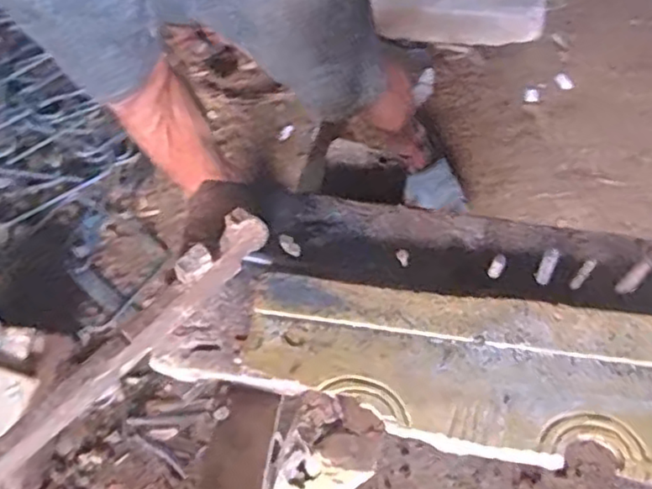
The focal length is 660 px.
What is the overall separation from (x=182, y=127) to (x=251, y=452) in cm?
65.6

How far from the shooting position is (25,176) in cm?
137.2

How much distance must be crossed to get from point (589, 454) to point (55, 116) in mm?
1166

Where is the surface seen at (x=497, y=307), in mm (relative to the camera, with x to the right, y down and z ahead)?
(94, 35, 347)

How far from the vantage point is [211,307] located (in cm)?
38.9

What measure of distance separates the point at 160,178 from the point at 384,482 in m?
0.706

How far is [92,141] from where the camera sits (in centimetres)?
136.0

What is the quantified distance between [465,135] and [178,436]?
80.4 cm

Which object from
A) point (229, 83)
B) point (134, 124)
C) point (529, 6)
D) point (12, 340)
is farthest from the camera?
point (229, 83)

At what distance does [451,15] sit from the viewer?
136.1 cm

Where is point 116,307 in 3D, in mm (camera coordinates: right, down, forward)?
(-366, 112, 1265)

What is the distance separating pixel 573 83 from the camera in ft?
4.275

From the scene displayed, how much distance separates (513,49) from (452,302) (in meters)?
1.117

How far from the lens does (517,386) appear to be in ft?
1.098

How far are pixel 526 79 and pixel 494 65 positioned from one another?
7.4 centimetres

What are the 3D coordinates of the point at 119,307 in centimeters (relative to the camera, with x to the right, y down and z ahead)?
(-36.0, 11.3, 126.4)

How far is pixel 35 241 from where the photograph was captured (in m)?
1.329

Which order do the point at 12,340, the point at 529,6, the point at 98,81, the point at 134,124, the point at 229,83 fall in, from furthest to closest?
the point at 229,83 → the point at 529,6 → the point at 12,340 → the point at 134,124 → the point at 98,81

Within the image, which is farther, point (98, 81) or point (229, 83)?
point (229, 83)

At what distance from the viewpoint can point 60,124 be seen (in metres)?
1.379

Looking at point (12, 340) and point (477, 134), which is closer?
point (12, 340)

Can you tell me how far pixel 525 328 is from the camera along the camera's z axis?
34.3 cm

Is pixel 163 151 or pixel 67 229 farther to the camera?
pixel 67 229
